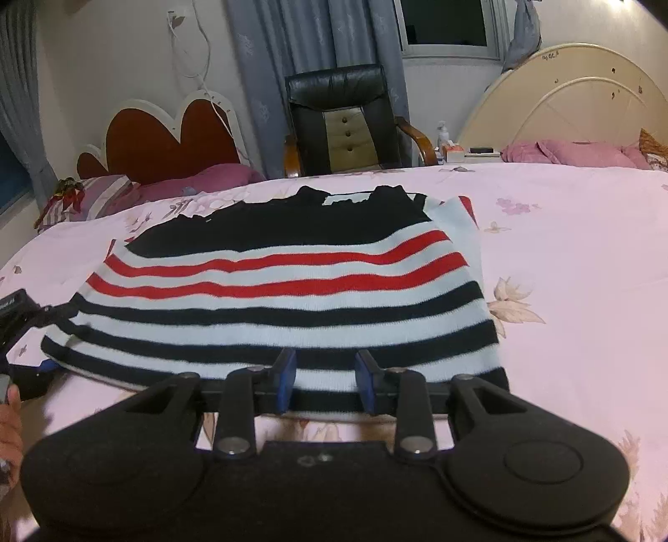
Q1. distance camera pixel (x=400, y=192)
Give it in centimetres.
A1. 34.2 cm.

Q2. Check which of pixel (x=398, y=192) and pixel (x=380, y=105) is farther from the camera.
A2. Pixel (x=380, y=105).

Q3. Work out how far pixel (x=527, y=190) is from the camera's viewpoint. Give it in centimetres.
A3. 33.3 cm.

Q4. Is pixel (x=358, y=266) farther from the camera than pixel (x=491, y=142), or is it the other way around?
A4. Pixel (x=491, y=142).

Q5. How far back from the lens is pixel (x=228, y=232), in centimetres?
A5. 34.8 cm.

